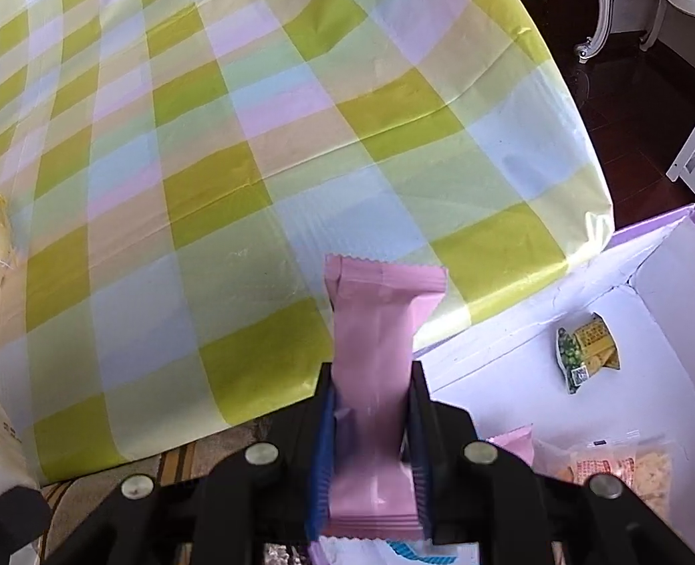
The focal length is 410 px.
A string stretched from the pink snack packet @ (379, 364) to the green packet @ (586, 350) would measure 9 in.
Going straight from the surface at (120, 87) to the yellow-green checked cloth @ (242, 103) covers 6 in.
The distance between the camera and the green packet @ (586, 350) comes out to 10 in.
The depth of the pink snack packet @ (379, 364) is 4 in.
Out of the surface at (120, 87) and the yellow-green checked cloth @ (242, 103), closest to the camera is the yellow-green checked cloth @ (242, 103).
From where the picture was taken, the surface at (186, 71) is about 11 in away.
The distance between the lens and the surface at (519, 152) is 8 in.
